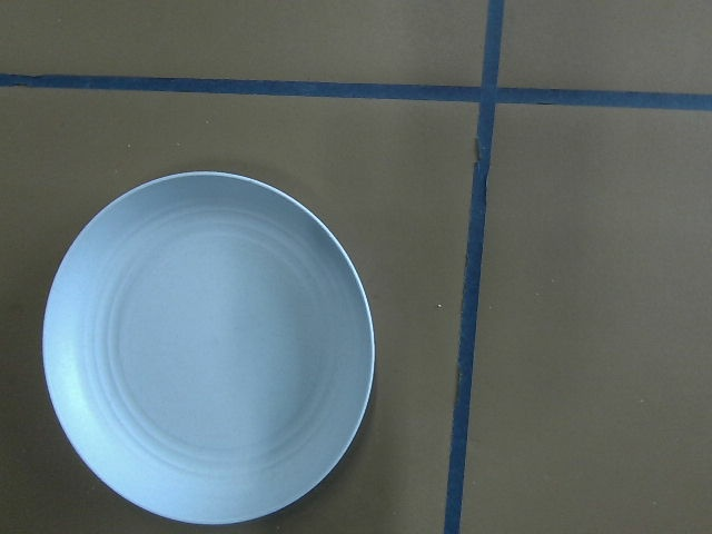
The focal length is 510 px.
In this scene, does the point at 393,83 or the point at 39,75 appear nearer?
the point at 393,83

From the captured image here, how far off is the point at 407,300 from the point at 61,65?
30.9 centimetres

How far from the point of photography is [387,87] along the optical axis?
34.7cm

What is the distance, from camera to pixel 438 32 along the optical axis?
0.342 meters

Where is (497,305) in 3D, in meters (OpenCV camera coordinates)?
(0.092, 0.026, 0.336)

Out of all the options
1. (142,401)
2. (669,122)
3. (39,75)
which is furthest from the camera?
(39,75)

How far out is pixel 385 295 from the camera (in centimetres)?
34.7

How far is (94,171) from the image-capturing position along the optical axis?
1.234 feet

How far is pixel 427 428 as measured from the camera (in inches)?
13.46

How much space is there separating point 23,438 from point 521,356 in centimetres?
36.5

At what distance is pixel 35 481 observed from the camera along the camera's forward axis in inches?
15.00

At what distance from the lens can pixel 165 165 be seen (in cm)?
36.9

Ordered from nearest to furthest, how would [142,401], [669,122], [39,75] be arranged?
[669,122] → [142,401] → [39,75]

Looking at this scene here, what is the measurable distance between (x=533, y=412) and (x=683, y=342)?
0.102 m

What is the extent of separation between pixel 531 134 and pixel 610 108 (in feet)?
0.167

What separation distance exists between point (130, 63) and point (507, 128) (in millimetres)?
271

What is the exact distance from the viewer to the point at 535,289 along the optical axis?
0.333 m

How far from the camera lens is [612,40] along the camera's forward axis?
0.327m

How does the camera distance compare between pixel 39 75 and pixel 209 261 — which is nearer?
pixel 209 261

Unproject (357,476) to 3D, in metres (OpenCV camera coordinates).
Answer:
(0.000, 0.143, 0.348)

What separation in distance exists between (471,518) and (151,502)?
21.2cm

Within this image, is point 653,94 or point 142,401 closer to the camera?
point 653,94

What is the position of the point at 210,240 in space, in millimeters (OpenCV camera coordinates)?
(-101, -17, 356)
